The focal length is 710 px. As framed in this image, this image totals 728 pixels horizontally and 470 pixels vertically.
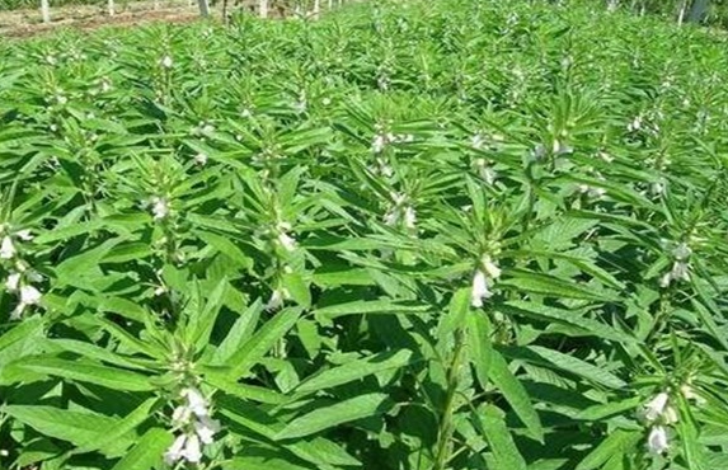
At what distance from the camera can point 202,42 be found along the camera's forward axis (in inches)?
227

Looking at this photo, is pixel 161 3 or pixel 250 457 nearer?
pixel 250 457

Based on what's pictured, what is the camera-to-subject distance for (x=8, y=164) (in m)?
2.90

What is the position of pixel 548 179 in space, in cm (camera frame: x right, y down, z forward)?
(61, -18, 235)

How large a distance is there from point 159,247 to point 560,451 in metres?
1.42

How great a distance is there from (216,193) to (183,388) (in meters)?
0.95

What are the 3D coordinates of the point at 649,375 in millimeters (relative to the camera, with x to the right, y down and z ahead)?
(730, 359, 1835)

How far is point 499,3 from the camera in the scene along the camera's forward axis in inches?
575

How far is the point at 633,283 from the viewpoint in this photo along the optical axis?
264 cm

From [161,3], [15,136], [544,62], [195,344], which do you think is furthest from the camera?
[161,3]

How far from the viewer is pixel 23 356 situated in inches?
71.6

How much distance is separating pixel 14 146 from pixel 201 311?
1855mm

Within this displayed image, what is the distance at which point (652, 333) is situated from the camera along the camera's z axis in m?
2.50

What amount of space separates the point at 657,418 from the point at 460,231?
2.19 feet

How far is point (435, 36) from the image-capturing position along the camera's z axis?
8.96 meters

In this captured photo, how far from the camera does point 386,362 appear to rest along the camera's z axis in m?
1.80

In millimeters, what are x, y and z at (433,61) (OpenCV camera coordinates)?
(575, -1428, 5884)

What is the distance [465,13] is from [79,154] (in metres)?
10.0

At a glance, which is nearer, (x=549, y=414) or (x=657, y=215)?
(x=549, y=414)

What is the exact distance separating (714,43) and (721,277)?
10525 millimetres

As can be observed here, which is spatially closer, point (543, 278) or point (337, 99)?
point (543, 278)

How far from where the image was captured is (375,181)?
7.55ft

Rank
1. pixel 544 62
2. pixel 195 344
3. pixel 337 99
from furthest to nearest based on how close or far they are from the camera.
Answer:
pixel 544 62
pixel 337 99
pixel 195 344
